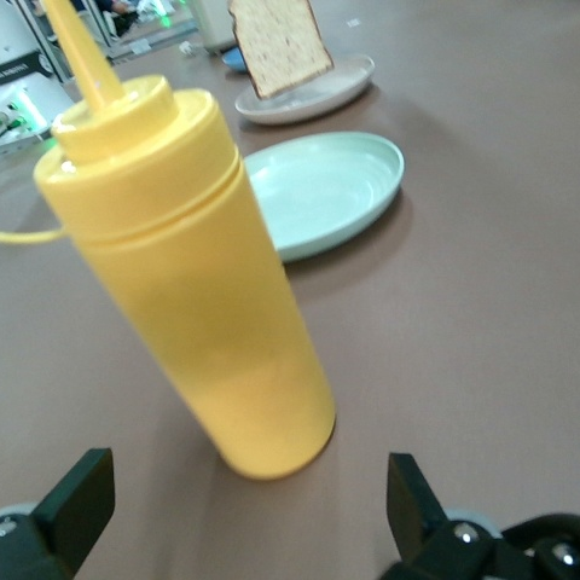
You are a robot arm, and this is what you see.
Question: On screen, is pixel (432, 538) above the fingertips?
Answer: No.

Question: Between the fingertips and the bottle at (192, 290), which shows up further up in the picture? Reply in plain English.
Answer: In the picture, the bottle at (192, 290) appears further up.

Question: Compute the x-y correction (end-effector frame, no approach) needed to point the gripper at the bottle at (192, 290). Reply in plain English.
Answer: 0.7 in to the left and 2.4 in up to line up with the bottle at (192, 290).

